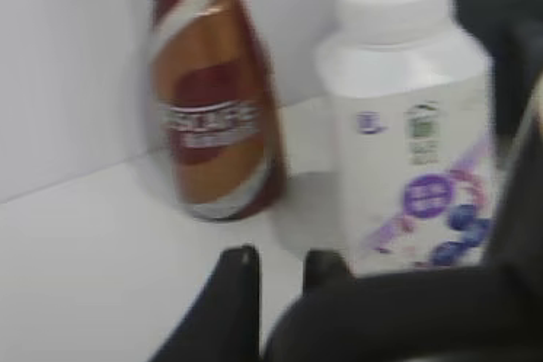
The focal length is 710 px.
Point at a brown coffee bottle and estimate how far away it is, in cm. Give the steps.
Position in the image: (210, 64)
Endpoints: (151, 56), (254, 31)
Apparent span = √((254 − 151)² + (56 − 31)²) = 106 px
True span ≈ 4.7 cm
Distance from the camera = focal length × true span / apparent span = 710 × 4.7 / 106 = 31.5 cm
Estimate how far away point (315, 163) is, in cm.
37.8
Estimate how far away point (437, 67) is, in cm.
24.3
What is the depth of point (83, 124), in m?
0.393
